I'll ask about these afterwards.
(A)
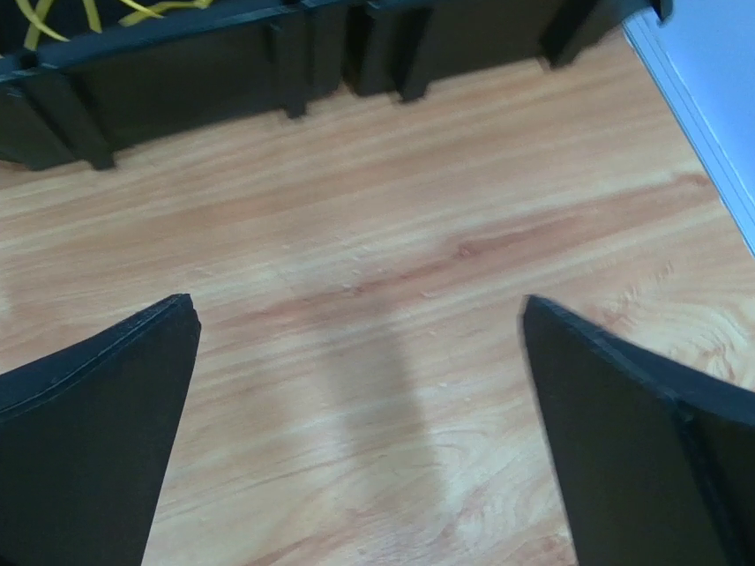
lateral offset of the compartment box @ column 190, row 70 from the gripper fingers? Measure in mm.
About 65 mm to the left, I think.
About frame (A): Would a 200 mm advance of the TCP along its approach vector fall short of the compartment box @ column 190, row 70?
no
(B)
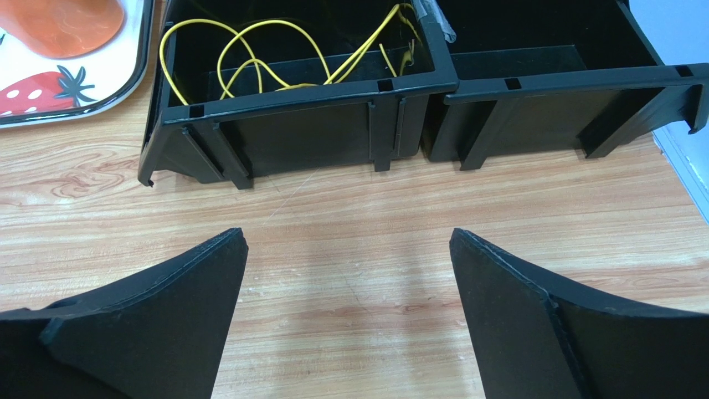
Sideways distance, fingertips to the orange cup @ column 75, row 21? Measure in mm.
Approximately 204 mm to the left.
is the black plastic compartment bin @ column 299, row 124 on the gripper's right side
no
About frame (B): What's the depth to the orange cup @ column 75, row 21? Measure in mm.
About 263 mm from the camera.
